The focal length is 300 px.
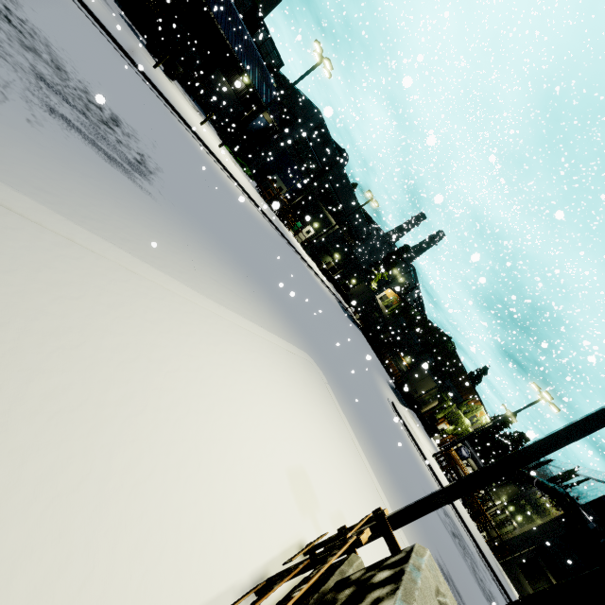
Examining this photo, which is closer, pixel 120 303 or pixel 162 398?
pixel 162 398

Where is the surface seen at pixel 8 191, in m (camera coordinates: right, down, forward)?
(-3.22, -1.22, 3.32)

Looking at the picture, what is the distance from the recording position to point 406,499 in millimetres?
11336

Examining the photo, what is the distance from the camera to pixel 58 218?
12.2 ft

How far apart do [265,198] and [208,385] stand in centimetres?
2949

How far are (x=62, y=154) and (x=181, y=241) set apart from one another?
2698 mm

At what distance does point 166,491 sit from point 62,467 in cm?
98

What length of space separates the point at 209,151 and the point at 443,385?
41.9 m

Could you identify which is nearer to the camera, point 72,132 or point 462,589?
point 72,132

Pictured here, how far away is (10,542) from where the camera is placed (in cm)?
183

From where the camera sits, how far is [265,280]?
40.5 feet

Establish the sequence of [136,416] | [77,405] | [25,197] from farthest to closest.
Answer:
[25,197]
[136,416]
[77,405]

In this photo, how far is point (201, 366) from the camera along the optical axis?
457cm

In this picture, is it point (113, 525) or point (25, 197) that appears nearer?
point (113, 525)

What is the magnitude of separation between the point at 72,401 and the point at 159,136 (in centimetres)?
1164

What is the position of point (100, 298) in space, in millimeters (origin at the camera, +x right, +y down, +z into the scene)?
(-2417, -51, 3623)

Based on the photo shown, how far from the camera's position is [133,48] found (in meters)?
16.2

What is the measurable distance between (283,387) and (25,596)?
5.18 meters

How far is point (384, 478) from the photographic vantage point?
10.4m

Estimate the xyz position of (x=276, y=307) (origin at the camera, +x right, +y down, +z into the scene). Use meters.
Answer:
(-0.98, 0.20, 11.35)

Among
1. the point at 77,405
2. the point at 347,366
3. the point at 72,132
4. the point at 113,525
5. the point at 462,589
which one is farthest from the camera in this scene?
the point at 347,366

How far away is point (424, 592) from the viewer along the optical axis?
202cm

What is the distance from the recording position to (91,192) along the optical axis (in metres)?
5.26
